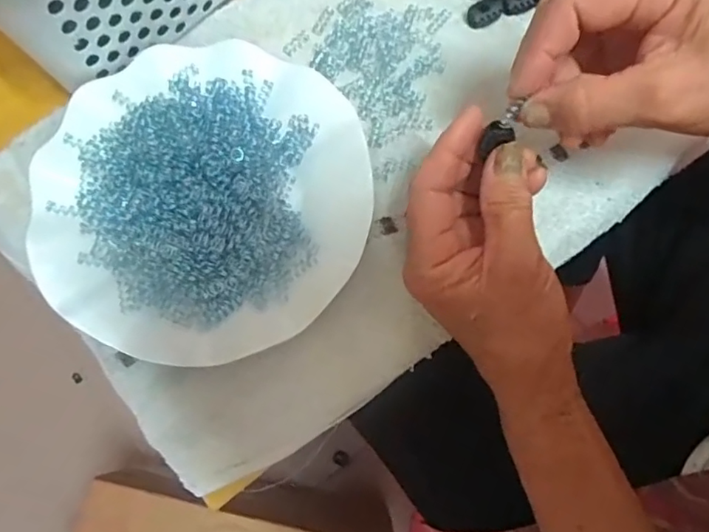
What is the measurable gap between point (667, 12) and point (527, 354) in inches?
6.00

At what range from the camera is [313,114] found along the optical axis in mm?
322

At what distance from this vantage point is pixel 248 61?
325 millimetres

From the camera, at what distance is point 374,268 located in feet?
1.023

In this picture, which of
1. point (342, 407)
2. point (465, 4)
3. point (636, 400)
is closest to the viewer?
point (342, 407)

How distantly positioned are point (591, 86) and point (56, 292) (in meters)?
0.280

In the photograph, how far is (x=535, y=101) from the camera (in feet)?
0.843

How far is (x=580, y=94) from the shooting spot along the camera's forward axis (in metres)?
0.240

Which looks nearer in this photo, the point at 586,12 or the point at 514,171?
the point at 586,12

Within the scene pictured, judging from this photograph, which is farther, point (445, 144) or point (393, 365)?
point (393, 365)

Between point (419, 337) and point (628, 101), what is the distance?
0.156m

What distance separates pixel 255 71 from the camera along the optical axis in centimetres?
32.6

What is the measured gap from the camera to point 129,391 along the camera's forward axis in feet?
0.986

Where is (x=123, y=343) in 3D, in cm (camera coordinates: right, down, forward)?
(-11.9, 4.0, 28.3)

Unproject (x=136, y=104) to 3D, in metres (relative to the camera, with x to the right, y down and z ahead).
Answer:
(-0.126, -0.093, 0.319)

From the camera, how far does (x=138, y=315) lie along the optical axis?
292 millimetres

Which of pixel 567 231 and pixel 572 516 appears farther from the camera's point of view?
pixel 567 231

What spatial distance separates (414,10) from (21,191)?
26.3 cm

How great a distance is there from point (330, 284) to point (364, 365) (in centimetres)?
5.1

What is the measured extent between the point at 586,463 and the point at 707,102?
6.81 inches

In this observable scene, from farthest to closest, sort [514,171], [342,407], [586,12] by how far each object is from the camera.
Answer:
1. [342,407]
2. [514,171]
3. [586,12]

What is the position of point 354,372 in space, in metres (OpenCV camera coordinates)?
(0.000, 0.058, 0.302)

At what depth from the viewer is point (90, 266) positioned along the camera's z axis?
30.1 cm
